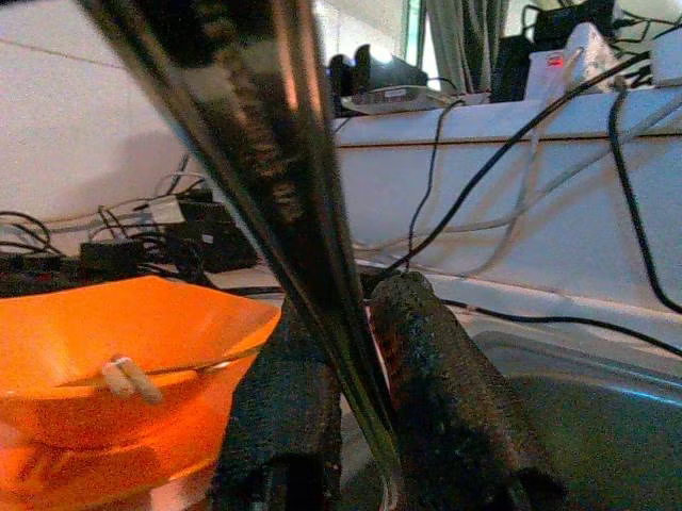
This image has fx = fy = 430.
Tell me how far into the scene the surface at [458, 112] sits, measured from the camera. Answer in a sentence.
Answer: The distance from the camera to the surface at [458, 112] is 47 cm.
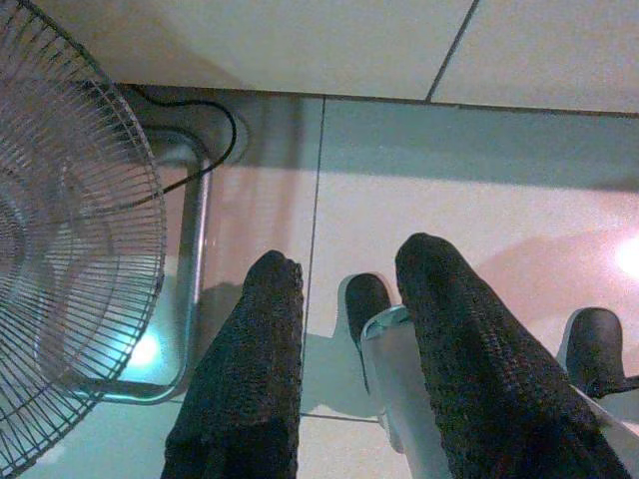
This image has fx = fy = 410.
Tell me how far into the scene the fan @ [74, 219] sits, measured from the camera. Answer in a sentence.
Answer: The distance from the camera to the fan @ [74, 219] is 39 cm.
